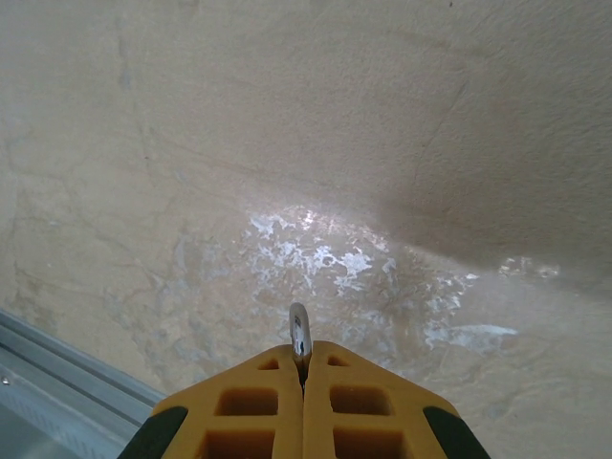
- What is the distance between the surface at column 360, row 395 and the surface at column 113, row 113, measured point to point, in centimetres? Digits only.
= 15.2
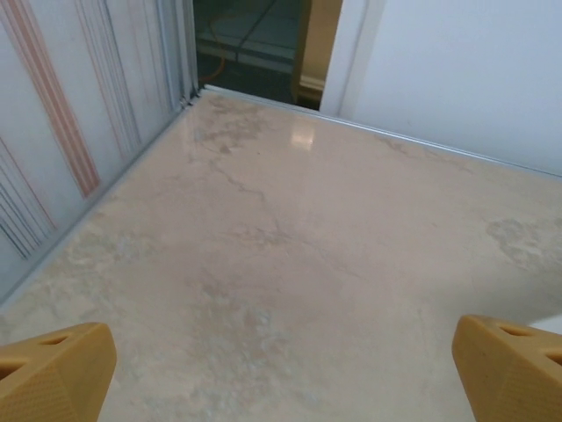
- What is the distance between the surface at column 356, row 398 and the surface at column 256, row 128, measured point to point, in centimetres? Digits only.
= 38.2
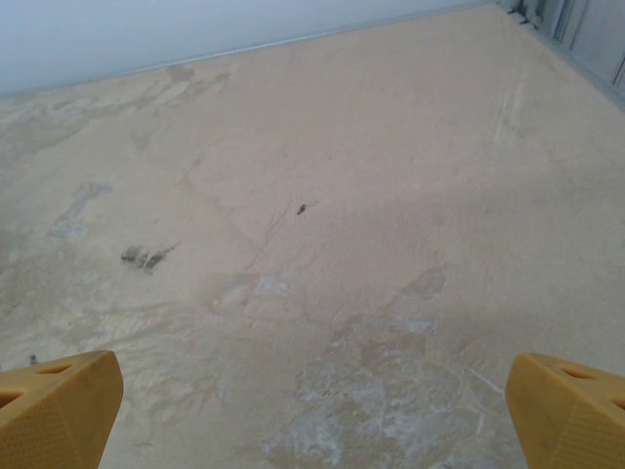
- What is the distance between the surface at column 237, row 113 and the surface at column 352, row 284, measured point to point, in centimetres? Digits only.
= 19.7
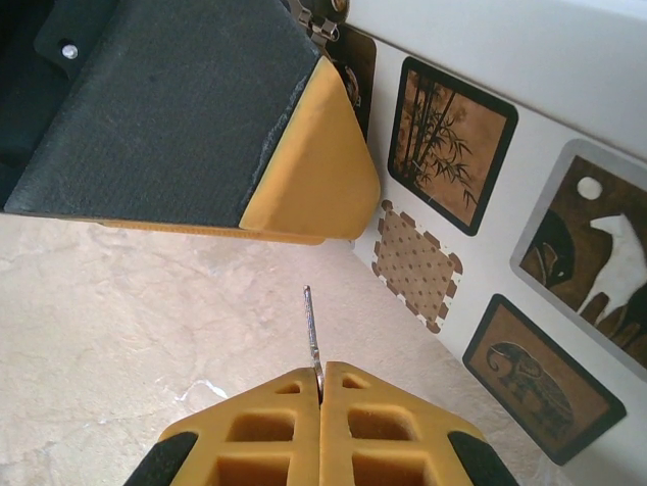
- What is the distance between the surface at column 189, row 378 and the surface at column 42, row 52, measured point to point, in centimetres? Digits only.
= 18.1
